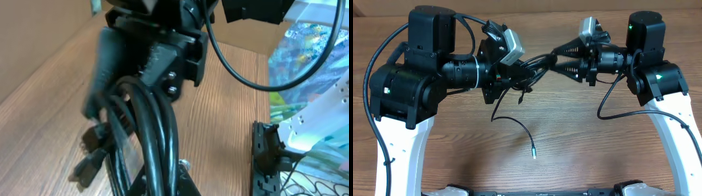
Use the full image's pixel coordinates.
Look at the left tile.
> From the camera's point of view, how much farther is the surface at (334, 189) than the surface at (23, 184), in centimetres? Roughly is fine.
Around 108 cm deeper.
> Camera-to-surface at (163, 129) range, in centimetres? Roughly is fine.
Maybe 9 cm.
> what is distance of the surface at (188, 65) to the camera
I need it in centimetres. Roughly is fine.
About 20 cm from the camera.
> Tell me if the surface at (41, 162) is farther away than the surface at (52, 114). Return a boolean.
false
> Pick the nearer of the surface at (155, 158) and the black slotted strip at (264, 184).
The surface at (155, 158) is nearer.
